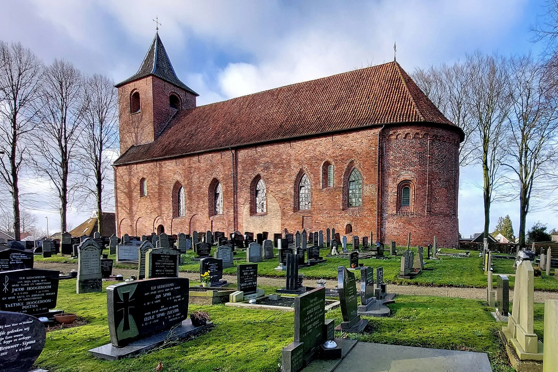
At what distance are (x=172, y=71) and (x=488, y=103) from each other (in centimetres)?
2743

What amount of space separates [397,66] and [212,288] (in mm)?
20383

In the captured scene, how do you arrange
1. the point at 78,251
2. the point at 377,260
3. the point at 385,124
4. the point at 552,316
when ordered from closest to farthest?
the point at 552,316 → the point at 78,251 → the point at 377,260 → the point at 385,124

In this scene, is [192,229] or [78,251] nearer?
[78,251]

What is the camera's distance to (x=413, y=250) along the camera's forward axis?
15.5 m

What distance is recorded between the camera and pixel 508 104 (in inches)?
913

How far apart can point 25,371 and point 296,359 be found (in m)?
3.09

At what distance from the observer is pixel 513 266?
37.7ft

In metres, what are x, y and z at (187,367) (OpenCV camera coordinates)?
(-1.10, 2.19, 3.98)

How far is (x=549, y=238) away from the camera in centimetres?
2469

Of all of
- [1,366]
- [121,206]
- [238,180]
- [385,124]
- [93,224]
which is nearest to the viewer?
[1,366]

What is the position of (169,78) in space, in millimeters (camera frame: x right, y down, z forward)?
(-10342, -10099, 31094)

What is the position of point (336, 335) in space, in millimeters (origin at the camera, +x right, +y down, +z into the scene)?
(847, 2204, 4879)

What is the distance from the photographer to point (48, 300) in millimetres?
6246

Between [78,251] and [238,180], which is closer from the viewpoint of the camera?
[78,251]

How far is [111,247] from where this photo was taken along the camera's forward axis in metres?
18.9

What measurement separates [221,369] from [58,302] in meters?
5.71

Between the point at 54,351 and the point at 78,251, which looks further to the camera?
the point at 78,251

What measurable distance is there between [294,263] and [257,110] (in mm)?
19901

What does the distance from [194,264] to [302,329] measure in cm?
1099

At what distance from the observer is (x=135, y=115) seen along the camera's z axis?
102 feet

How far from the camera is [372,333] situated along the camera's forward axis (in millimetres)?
4961

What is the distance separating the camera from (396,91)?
21.1 m
